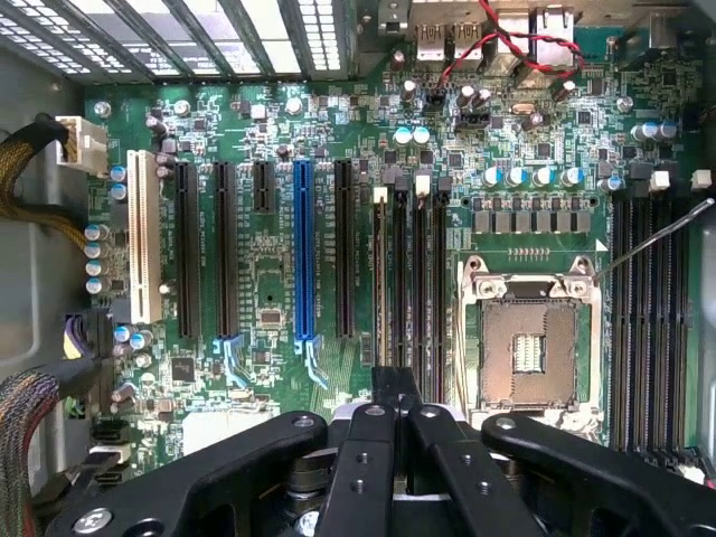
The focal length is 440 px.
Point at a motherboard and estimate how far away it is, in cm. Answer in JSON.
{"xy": [294, 237], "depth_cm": 22.8}
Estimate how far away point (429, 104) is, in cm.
21.3
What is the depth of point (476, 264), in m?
0.231
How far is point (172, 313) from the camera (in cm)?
23.2
